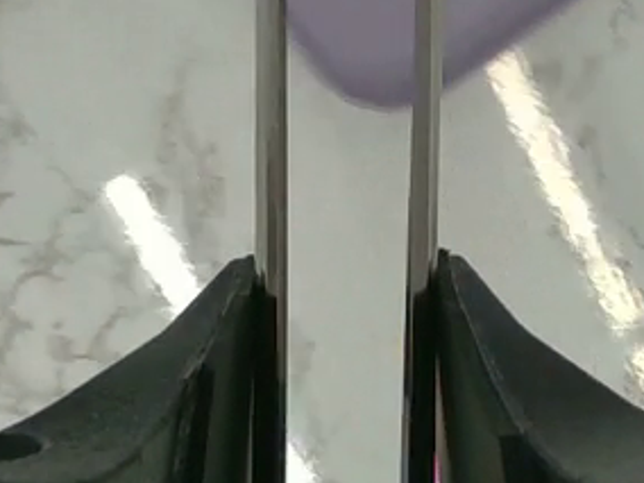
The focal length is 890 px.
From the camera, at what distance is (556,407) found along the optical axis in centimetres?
8.6

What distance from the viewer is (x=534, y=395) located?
90 mm

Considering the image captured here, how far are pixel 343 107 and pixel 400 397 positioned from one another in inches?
4.82

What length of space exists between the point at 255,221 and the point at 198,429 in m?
0.266

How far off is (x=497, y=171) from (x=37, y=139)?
180mm

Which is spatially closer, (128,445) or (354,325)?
(128,445)

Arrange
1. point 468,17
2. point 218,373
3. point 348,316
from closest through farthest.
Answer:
1. point 218,373
2. point 468,17
3. point 348,316

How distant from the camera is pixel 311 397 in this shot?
0.373m

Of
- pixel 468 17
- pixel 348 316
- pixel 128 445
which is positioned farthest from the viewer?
pixel 348 316

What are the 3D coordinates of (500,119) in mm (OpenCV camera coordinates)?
(70, -48, 346)

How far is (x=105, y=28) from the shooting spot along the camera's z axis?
0.336m

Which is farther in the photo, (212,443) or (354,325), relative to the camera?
(354,325)

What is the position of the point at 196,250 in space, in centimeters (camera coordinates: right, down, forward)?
(-5.0, 0.3, 35.7)

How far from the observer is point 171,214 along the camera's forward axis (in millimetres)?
354

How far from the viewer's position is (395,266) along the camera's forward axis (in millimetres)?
360

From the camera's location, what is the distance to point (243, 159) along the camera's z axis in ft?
1.144

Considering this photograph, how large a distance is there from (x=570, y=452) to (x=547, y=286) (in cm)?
29.9

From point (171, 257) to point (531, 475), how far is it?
0.301m

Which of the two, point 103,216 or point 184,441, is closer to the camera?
point 184,441

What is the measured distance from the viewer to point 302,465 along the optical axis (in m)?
0.379

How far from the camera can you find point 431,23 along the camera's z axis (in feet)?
1.090

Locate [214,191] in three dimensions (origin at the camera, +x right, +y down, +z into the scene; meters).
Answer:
(-0.042, -0.020, 0.352)

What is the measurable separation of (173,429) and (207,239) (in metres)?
0.277
